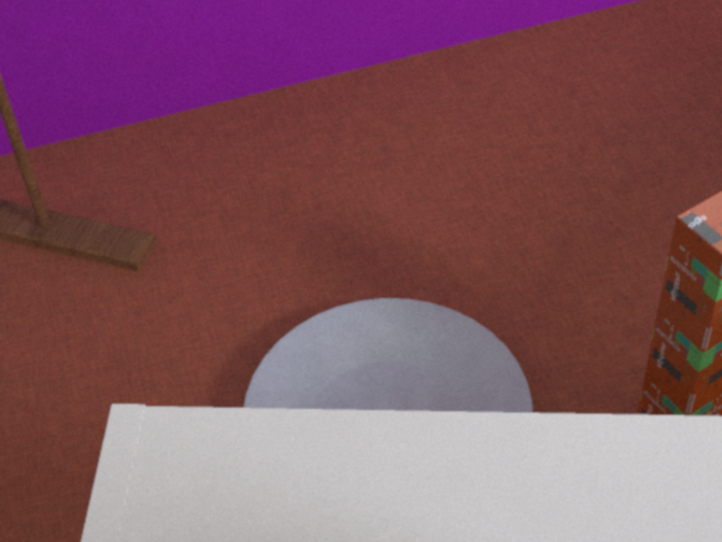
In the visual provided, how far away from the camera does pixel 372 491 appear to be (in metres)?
0.46

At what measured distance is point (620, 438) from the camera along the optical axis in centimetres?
47.0

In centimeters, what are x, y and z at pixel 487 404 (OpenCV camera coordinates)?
(8.0, 8.4, 80.3)

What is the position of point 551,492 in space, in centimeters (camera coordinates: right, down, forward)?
(6.8, 7.9, 45.6)

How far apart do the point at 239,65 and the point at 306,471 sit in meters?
0.59

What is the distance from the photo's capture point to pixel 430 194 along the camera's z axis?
0.94 meters

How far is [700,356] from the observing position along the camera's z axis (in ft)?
2.30

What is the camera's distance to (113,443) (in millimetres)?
479

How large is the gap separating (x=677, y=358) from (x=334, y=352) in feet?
0.74

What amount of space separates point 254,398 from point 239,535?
35.2 cm

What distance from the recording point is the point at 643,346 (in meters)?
0.84

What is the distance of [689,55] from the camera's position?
3.383ft

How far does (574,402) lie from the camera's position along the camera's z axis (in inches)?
32.00

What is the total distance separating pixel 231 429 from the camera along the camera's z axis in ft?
1.58

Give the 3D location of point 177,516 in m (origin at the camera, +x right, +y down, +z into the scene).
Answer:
(-0.066, 0.088, 0.458)
